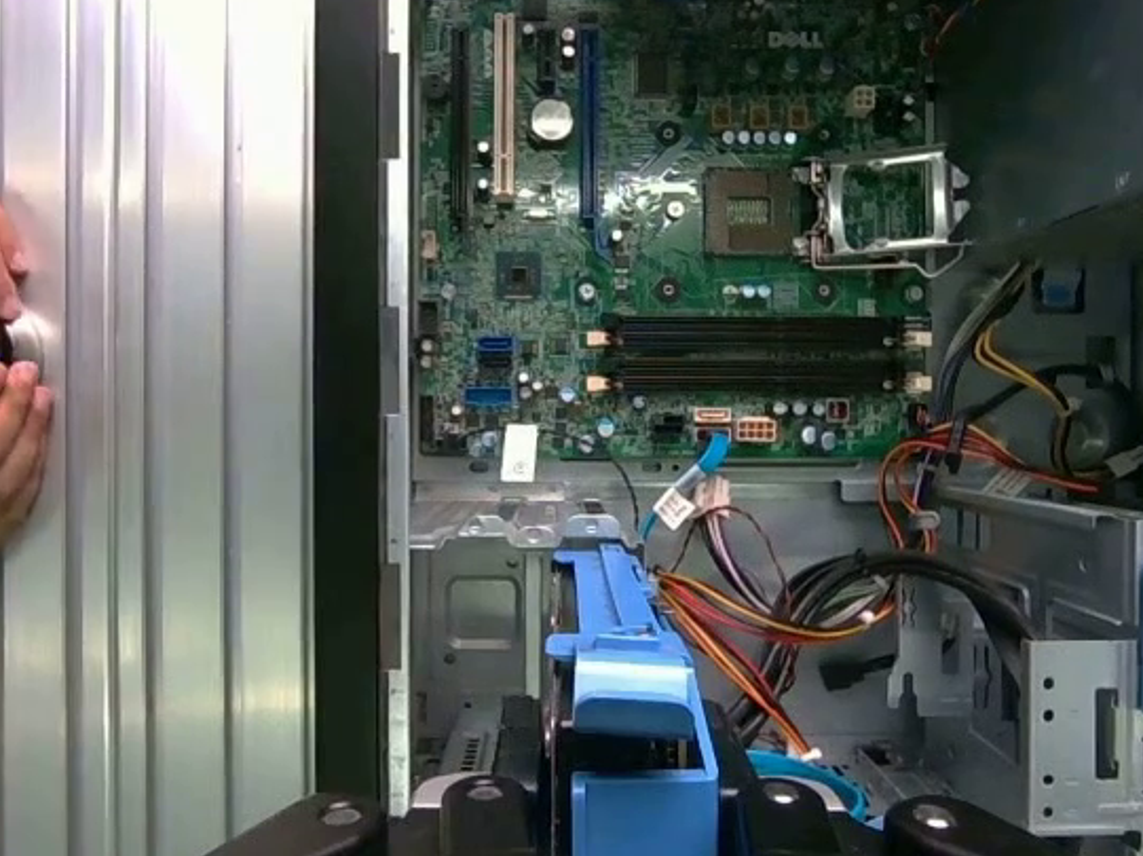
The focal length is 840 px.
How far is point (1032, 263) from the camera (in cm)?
38.6
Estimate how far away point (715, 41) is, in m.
0.401
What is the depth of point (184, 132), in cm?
41.6
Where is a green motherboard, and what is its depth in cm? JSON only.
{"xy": [615, 134], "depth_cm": 40.1}
